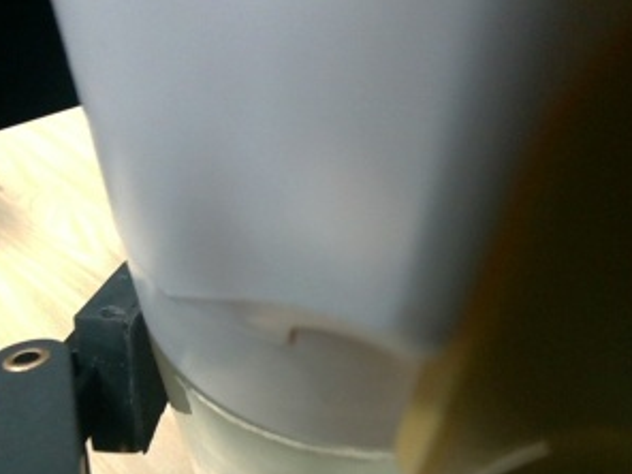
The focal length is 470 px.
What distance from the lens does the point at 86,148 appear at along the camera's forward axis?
0.528 metres

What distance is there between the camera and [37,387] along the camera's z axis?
6.3cm

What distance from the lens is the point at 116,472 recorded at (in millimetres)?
236

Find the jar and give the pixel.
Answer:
(295, 195)

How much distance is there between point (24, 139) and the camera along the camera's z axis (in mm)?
537

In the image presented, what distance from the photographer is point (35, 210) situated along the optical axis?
0.421 metres

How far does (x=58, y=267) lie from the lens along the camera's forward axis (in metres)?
0.359

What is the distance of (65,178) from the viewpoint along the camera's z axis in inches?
18.55

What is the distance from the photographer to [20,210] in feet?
1.378
